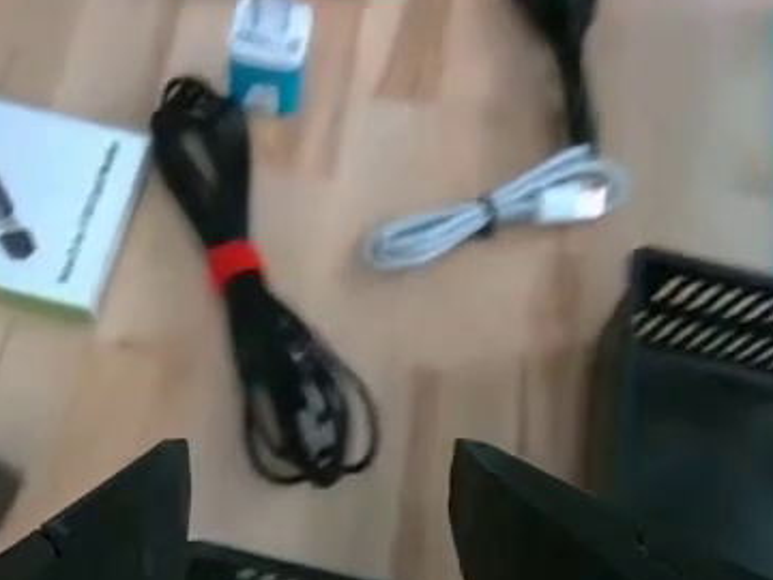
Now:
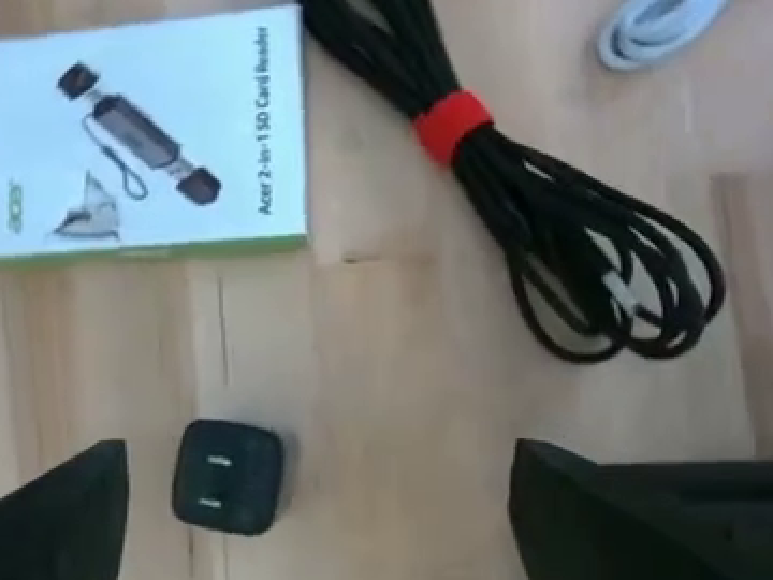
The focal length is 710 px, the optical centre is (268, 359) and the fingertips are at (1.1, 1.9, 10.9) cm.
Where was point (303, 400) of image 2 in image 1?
[41, 447]
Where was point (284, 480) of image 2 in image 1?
out of view
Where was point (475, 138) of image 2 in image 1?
[245, 280]
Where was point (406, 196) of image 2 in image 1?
[185, 308]
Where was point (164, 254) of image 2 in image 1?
out of view
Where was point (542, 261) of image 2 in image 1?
[266, 391]
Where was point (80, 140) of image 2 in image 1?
out of view
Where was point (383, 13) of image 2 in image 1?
[214, 167]
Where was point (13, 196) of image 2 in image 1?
out of view
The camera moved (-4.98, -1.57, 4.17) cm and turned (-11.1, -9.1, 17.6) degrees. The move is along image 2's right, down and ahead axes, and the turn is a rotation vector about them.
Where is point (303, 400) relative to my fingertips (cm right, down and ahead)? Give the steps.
In image 1: (41, 447)
Lens distortion: small
With the camera's turn undone = (41, 447) rotated by (11.1, 9.1, -17.6) degrees = (176, 355)
Parallax in x = 176 - 303 = -127 px
Pixels from centre = 176 - 268 = -92 px
Depth = (focal length * move right - pixels from centre * move ahead) / parallax = (710 * (-4.98) - (-92) * 4.17) / (-127) = (-3535.8 - (-383.64)) / (-127) = -3152.16 / (-127) = 24.8 cm
Right of the camera = (x - centre x) * depth / focal length = (303 - 268) * 24.8 / 710 = 1.2 cm
Down from the camera = (y - centre y) * depth / focal length = (400 - 359) * 24.8 / 710 = 1.4 cm
From the fingertips = (right, down, depth) - fingertips = (1.2, 1.4, 24.8) - (1.1, 1.9, 10.9) = (0.1, -0.5, 13.9) cm
Would closing now pinch that exact spot? no
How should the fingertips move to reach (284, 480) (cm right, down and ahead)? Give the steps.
In image 1: out of view, so can't triangulate
Estimated depth ~ 24.3 cm
Right of the camera = (x - centre x) * depth / focal length = (284 - 268) * 24.3 / 710 = 0.5 cm
Down from the camera = (y - centre y) * depth / focal length = (480 - 359) * 24.3 / 710 = 4.1 cm
From the fingertips = (right, down, depth) - fingertips = (0.5, 4.1, 24.3) - (1.1, 1.9, 10.9) = (-0.6, 2.2, 13.4) cm
Would closing now pinch that exact spot? no
